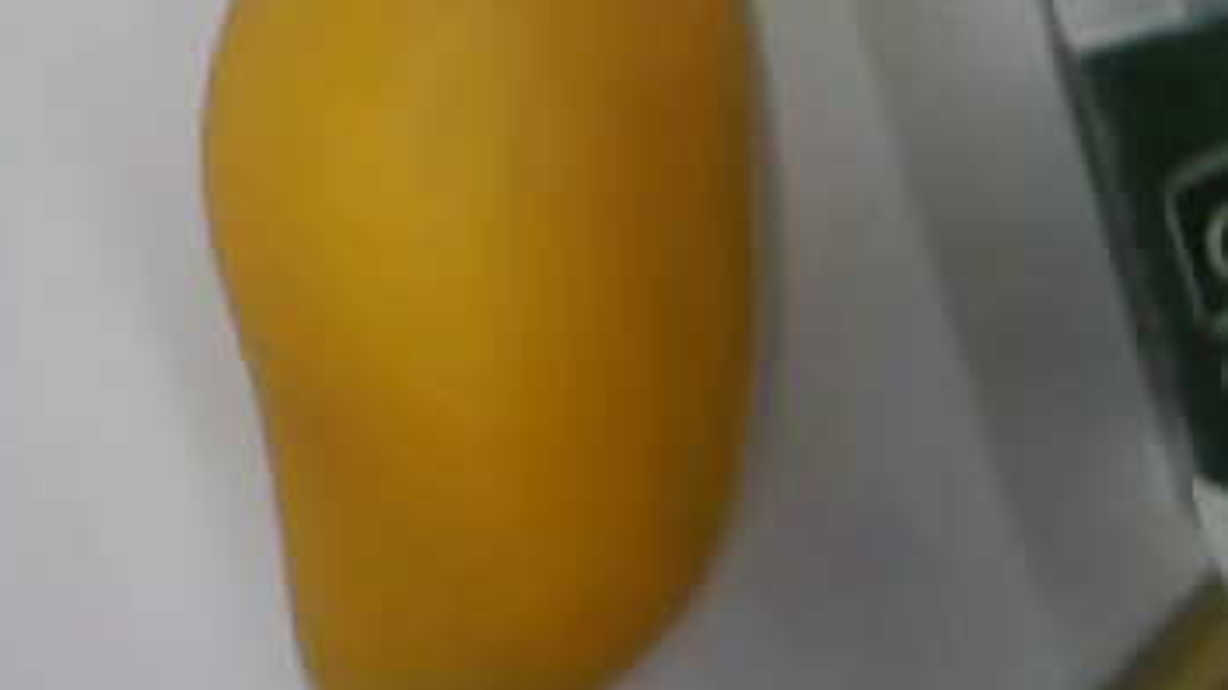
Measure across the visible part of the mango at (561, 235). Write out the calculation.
True size ≈ 6.2 cm
Edges: (214, 248), (756, 229)
Apparent size = √((756 - 214)² + (248 - 229)²) = 542 px
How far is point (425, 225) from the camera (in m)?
0.178
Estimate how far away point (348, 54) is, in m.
0.179
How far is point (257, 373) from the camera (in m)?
0.202
